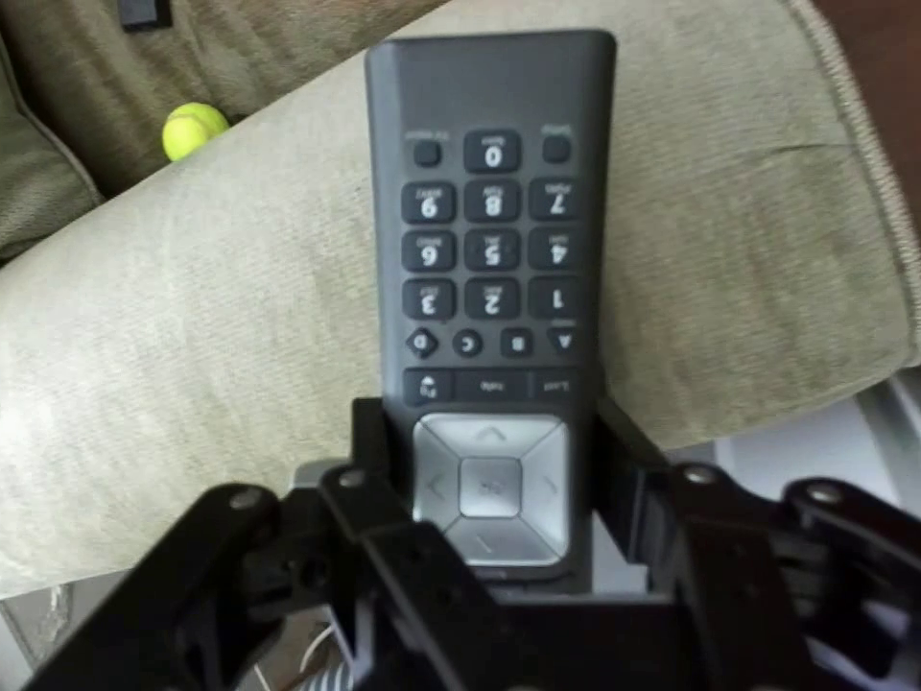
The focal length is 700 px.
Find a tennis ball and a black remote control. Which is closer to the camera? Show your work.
Tennis ball: at (198, 123), depth: about 64.7 cm
Black remote control: at (488, 104), depth: about 14.1 cm
Depths: 14.1 < 64.7
Closer to the camera: black remote control
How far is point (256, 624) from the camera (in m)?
0.12
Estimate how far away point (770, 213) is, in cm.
30.6
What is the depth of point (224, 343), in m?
0.41
